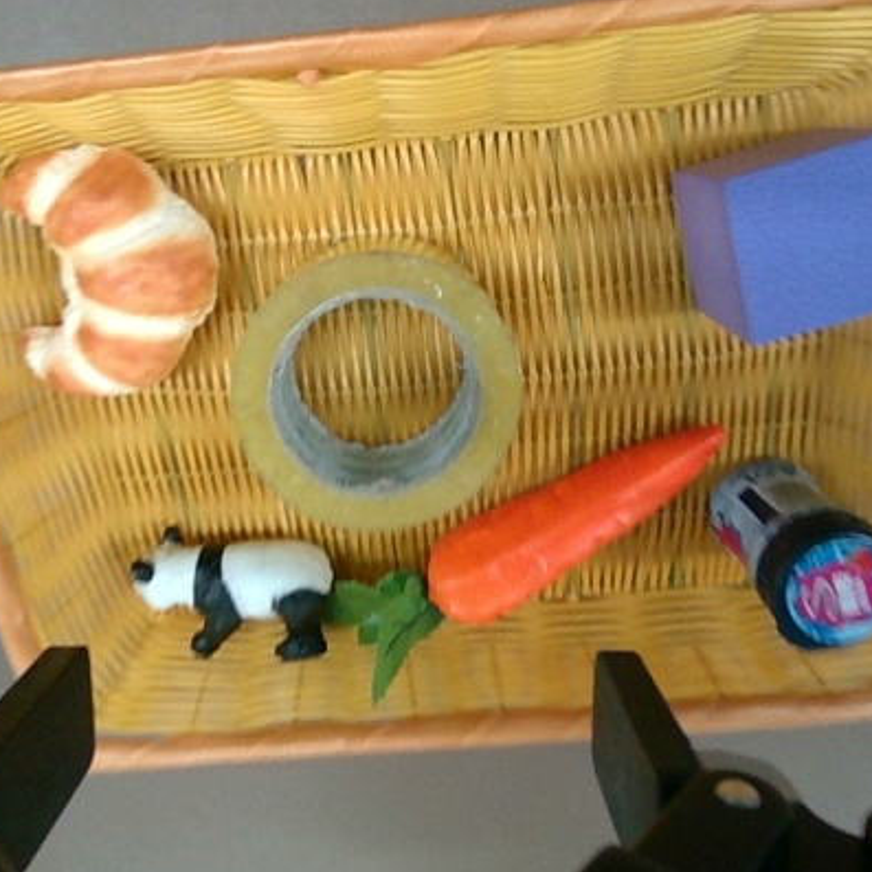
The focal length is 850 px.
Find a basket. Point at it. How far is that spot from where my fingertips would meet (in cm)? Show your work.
Where the fingertips would meet: pixel (342, 700), depth ≈ 16.4 cm
Basket: pixel (512, 143), depth ≈ 34.5 cm
Ahead = object depth − fingertip depth = 34.5 − 16.4 = 18.1 cm
Right of the fingertips ≈ 5.8 cm
Down from the fingertips ≈ -15.7 cm
Distance = √(ahead² + right² + down²) = √(18.1² + 5.8² + (-15.7)²) = 24.7 cm
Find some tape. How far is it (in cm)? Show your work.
Position in the image: (337, 479)
Opposite edges: (231, 388), (521, 388)
Span in pixels = 521 − 231 = 290 px
Physical span ≈ 11.0 cm
Depth = focal length × physical span ÷ span in pixels = 850 × 11.0 ÷ 290 = 32.2 cm
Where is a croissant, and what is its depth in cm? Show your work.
Position in the image: (132, 242)
Opposite edges: (94, 145), (135, 390)
Span in pixels = √((135 − 94)² + (390 − 145)²) = 248 px
Physical span ≈ 9.5 cm
Depth = focal length × physical span ÷ span in pixels = 850 × 9.5 ÷ 248 = 32.6 cm
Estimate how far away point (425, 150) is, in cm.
34.7
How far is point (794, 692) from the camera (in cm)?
35.2
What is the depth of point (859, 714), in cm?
34.5
